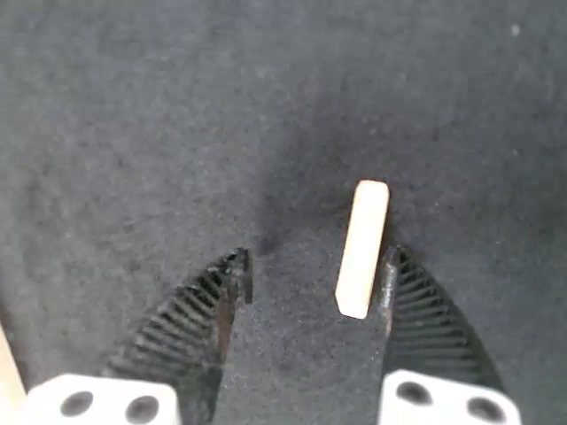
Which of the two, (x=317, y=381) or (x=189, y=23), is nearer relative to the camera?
(x=189, y=23)

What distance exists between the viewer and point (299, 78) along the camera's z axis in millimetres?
106

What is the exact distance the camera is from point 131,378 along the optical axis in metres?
0.078

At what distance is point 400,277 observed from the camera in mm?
107

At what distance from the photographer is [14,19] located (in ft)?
0.337

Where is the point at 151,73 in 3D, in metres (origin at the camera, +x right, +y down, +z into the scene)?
(-0.034, -0.035, 0.107)

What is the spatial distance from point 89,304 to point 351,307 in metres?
0.089

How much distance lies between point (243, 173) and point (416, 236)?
56 millimetres

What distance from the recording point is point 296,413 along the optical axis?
15.7cm

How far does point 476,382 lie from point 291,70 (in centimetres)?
8.2

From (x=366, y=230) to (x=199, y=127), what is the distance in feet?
0.185

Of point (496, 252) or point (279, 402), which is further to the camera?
point (279, 402)

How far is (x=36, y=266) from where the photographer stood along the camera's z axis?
13.4 centimetres

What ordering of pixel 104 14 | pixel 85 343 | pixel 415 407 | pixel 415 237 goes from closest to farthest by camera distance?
1. pixel 415 407
2. pixel 104 14
3. pixel 415 237
4. pixel 85 343

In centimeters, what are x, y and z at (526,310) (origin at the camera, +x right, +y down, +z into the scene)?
(8.2, 3.4, 13.3)

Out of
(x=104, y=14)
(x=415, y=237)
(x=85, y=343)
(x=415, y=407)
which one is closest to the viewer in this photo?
(x=415, y=407)

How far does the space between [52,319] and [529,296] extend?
0.531 ft

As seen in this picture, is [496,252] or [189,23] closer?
[189,23]

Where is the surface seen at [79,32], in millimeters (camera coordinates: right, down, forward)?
(-51, -45, 104)

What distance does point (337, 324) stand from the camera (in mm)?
139

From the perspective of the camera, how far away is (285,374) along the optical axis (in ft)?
0.489

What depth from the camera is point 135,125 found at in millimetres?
113
